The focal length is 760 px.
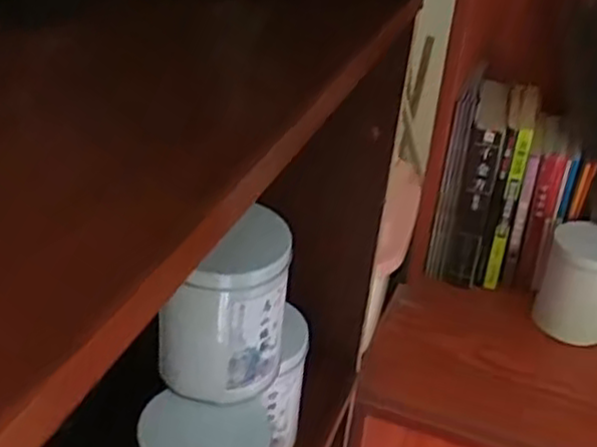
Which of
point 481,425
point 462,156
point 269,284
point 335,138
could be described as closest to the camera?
point 269,284

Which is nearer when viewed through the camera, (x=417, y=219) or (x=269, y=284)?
(x=269, y=284)

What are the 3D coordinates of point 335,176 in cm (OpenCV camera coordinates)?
(3.3, -4.2, 68.1)

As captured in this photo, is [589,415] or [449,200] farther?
[449,200]

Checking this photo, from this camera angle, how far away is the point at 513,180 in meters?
0.896

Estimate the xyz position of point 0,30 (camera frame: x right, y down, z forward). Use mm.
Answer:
(-184, -119, 469)

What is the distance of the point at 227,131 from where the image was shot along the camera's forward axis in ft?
2.794

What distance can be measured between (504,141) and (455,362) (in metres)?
0.254

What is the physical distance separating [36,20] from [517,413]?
0.614 metres

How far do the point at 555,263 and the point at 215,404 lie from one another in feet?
1.563

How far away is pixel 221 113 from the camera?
2.691ft

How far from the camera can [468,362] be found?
867 mm

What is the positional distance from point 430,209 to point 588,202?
184mm

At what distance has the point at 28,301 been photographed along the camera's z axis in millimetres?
518

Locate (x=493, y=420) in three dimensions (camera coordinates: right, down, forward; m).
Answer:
(0.205, 0.207, 0.803)

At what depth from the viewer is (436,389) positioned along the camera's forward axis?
0.829 m

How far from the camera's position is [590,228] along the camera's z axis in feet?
2.928

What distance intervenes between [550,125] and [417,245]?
22.0cm

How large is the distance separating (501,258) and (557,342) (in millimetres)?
126

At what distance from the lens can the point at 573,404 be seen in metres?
0.818

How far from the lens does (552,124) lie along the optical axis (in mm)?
858

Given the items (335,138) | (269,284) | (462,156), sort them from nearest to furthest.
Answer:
(269,284)
(335,138)
(462,156)
